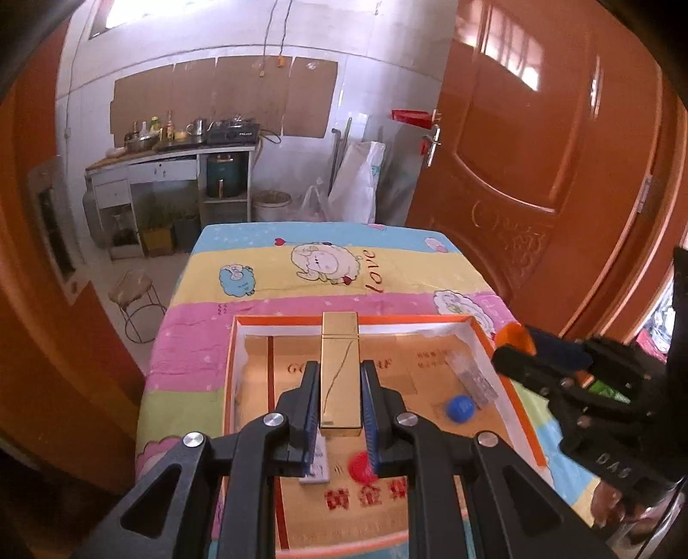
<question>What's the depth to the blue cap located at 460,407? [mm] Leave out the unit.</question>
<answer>236</answer>
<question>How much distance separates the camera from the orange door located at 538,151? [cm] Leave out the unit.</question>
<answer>46.6</answer>
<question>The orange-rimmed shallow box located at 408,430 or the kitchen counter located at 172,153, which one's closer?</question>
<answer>orange-rimmed shallow box</answer>
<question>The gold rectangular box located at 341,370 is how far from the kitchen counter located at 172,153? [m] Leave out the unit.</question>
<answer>1.637</answer>
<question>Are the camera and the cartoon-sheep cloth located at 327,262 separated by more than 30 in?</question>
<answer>No.</answer>
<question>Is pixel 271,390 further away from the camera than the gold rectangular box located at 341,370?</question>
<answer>Yes.</answer>
